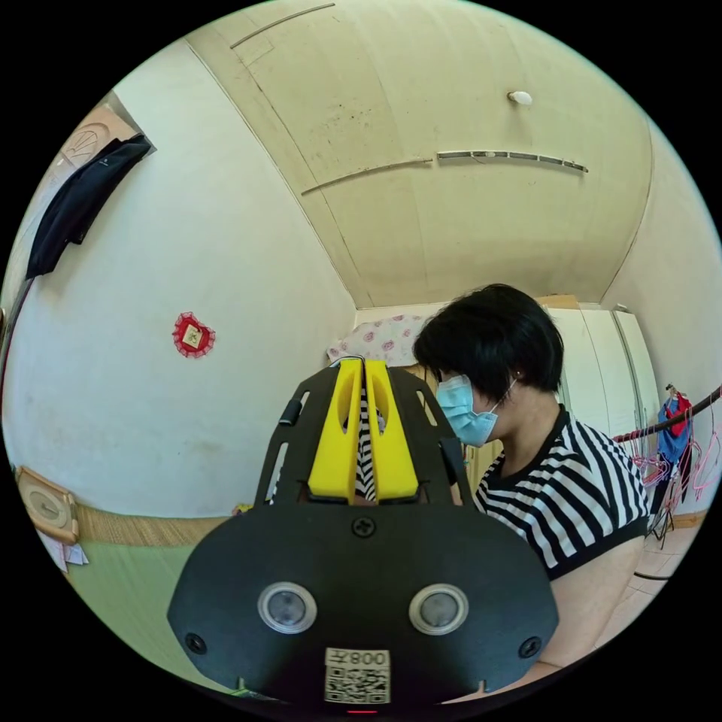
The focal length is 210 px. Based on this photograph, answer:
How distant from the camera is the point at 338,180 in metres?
1.610

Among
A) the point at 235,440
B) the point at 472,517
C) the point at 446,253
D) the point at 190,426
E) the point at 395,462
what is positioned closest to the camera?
the point at 472,517

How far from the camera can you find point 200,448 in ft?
3.521

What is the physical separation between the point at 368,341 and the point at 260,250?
1473 mm

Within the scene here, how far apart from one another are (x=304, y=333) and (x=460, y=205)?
2.114 m

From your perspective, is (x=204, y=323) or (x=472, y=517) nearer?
(x=472, y=517)

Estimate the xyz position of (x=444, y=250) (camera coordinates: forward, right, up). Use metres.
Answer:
(2.185, 0.945, 1.392)

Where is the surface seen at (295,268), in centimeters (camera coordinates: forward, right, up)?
(196.8, -70.6, 102.8)

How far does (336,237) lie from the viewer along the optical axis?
2240 millimetres

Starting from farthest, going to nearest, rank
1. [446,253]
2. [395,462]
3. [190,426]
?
1. [446,253]
2. [190,426]
3. [395,462]

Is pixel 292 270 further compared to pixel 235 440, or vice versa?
pixel 292 270

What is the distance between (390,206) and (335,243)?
830mm

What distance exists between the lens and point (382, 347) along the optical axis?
231.9cm

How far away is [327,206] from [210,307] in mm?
1651

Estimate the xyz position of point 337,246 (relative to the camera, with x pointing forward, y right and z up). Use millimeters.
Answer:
(2360, -341, 1508)

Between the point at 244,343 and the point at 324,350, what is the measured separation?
3.854 ft

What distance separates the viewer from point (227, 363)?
1.315 meters

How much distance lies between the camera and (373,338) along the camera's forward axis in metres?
2.427

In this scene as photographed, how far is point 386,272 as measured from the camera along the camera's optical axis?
2.657 meters

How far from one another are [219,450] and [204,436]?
0.170 m

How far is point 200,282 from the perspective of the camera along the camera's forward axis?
1.065m

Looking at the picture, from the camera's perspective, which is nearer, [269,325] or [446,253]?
[269,325]

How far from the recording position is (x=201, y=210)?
937 mm
